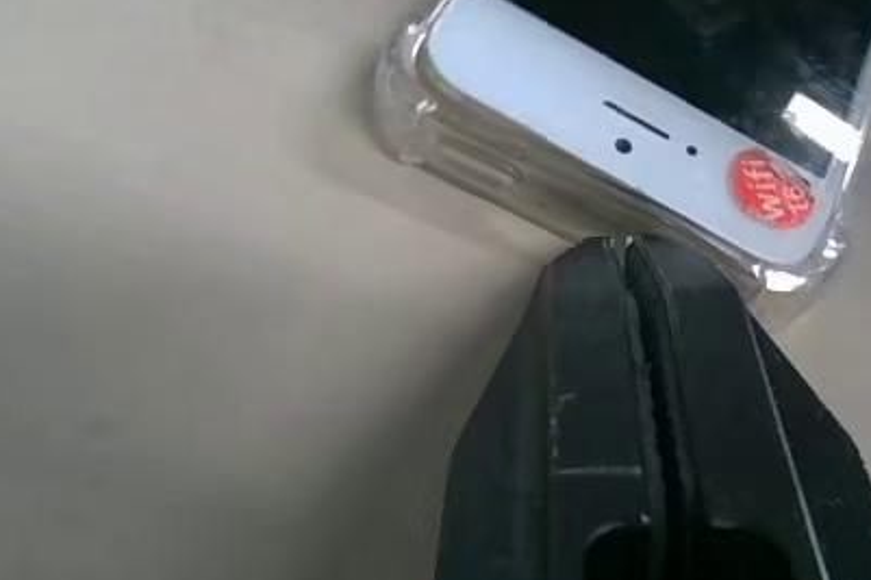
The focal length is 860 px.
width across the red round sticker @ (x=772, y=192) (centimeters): 1.1
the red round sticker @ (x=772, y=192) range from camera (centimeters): 10.6
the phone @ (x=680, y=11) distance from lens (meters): 0.116
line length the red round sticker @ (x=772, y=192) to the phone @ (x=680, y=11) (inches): 1.1
